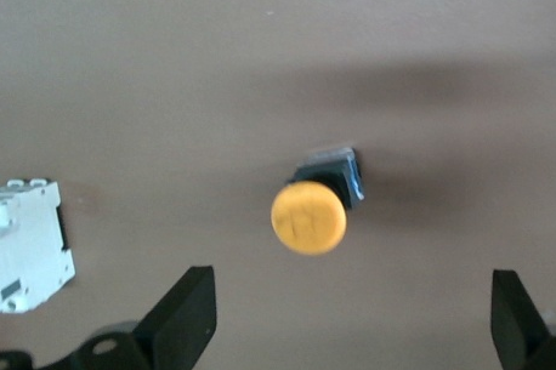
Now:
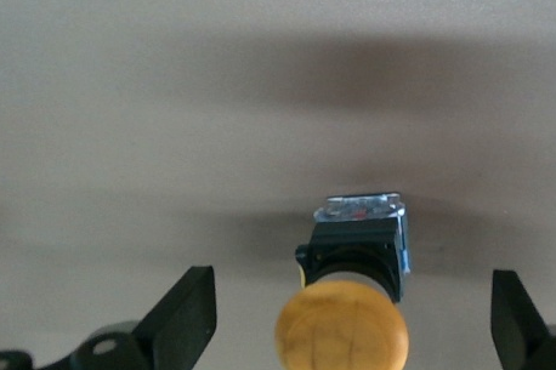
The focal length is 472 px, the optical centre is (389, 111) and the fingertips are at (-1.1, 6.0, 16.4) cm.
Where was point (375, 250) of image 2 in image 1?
[332, 176]
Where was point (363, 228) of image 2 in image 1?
[325, 166]
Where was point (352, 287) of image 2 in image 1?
[313, 187]
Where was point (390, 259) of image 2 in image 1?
[341, 181]
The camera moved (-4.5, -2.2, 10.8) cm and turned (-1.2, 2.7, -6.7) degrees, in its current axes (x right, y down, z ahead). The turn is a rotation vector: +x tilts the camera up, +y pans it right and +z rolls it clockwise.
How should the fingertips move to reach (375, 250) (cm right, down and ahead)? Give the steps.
In image 1: (332, 176)
Lens distortion: small
With the camera's turn undone = (332, 176) rotated by (1.2, -2.7, 6.7) degrees = (303, 158)
Disparity in y = 158 − 250 = -92 px
Pixels from centre = 158 − 111 = 47 px
Depth = (focal length × move down − pixels from centre × move ahead) / disparity = (472 × (-2.2) − 47 × 10.8) / (-92) = (-1038.4 − 507.6) / (-92) = -1546 / (-92) = 16.8 cm
Right of the camera = (x − centre x) × depth / focal length = (375 − 389) × 16.8 / 472 = -0.5 cm
Down from the camera = (y − centre y) × depth / focal length = (250 − 111) × 16.8 / 472 = 4.9 cm
Offset = (right, down, depth) − fingertips = (-0.5, 4.9, 16.8) − (-1.1, 6.0, 16.4) = (0.6, -1.1, 0.4) cm
Is that point where the fingertips would close? maybe
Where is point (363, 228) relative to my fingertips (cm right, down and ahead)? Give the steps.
In image 1: (325, 166)
Lens distortion: small
With the camera's turn undone = (325, 166) rotated by (1.2, -2.7, 6.7) degrees = (297, 147)
Disparity in y = 147 − 228 = -81 px
Pixels from centre = 147 − 111 = 36 px
Depth = (focal length × move down − pixels from centre × move ahead) / disparity = (472 × (-2.2) − 36 × 10.8) / (-81) = (-1038.4 − 388.8) / (-81) = -1427.2 / (-81) = 17.6 cm
Right of the camera = (x − centre x) × depth / focal length = (363 − 389) × 17.6 / 472 = -1.0 cm
Down from the camera = (y − centre y) × depth / focal length = (228 − 111) × 17.6 / 472 = 4.4 cm
Offset = (right, down, depth) − fingertips = (-1.0, 4.4, 17.6) − (-1.1, 6.0, 16.4) = (0.1, -1.6, 1.2) cm
Is that point where the fingertips would close? maybe
